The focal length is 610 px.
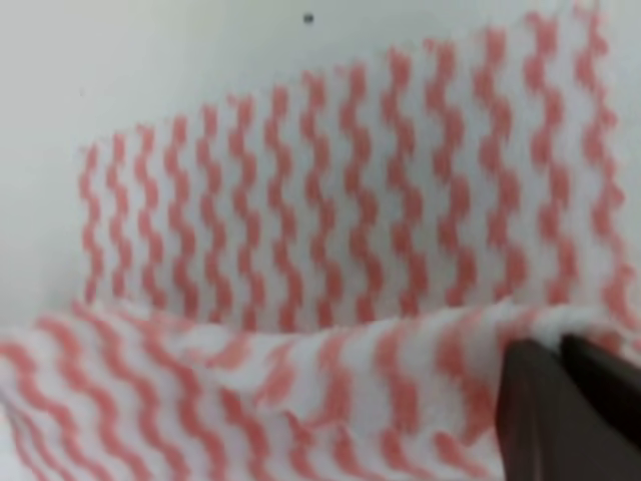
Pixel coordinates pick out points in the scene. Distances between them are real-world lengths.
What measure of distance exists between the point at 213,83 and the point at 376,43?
0.07 m

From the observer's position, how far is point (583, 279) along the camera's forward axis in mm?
168

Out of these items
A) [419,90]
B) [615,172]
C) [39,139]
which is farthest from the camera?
[39,139]

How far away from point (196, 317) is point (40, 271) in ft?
0.29

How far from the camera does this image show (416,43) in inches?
7.92

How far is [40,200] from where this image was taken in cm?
26.6

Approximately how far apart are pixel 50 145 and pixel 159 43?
67 mm

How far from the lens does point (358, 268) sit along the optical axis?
0.20 metres

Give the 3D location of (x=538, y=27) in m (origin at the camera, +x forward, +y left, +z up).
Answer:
(0.186, -0.069, 0.070)

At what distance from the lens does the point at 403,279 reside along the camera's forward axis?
0.19m

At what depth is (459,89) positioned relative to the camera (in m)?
0.19

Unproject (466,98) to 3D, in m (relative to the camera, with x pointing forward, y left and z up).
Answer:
(0.190, -0.049, 0.050)

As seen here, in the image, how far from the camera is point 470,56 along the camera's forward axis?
0.19 metres

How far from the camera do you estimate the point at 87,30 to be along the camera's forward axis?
26.8 centimetres

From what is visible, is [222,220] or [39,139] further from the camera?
[39,139]

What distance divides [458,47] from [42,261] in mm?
186

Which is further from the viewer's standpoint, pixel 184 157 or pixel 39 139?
pixel 39 139

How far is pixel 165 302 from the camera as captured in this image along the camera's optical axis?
22.5 cm

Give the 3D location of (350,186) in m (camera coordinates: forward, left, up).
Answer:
(0.201, -0.013, 0.024)

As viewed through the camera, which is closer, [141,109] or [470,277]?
[470,277]

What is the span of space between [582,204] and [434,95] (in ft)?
0.19

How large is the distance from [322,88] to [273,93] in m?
0.02

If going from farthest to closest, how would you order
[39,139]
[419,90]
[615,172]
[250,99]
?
[39,139], [250,99], [419,90], [615,172]
